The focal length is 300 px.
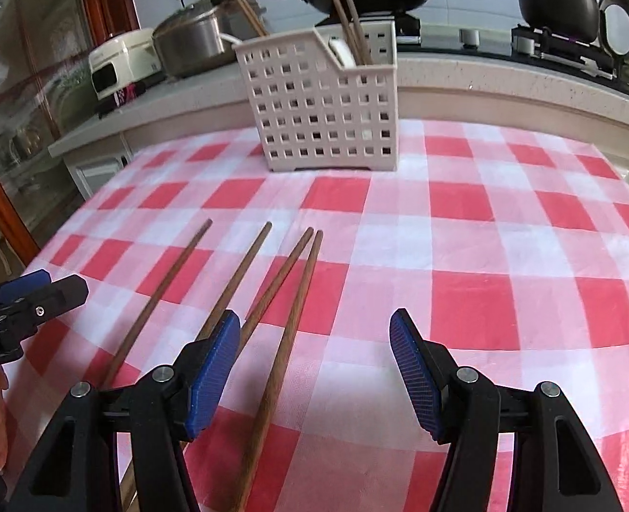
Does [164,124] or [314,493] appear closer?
[314,493]

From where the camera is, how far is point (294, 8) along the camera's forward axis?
718 millimetres

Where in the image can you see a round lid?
(627,34)

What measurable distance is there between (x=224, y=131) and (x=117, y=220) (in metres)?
0.25

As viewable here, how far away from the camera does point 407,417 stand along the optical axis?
126 millimetres

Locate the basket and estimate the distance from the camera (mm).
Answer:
(327, 112), 257 mm

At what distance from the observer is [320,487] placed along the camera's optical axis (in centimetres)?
10.8

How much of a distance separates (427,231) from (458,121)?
251 millimetres

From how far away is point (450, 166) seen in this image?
0.918 feet

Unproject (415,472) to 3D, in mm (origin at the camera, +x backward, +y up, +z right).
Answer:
(-105, -100, 46)

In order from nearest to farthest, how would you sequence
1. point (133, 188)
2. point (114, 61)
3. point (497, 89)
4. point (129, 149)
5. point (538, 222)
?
1. point (538, 222)
2. point (497, 89)
3. point (133, 188)
4. point (129, 149)
5. point (114, 61)

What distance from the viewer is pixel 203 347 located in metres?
0.09

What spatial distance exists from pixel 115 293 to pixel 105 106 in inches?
25.87

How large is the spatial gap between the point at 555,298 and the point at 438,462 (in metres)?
0.13

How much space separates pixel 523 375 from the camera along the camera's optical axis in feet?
0.41

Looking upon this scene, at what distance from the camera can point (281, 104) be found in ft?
0.87

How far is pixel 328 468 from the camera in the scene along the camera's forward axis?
11.4cm

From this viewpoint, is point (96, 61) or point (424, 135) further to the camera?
point (96, 61)

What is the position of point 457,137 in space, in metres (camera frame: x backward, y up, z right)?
(-0.328, 0.149, 0.183)
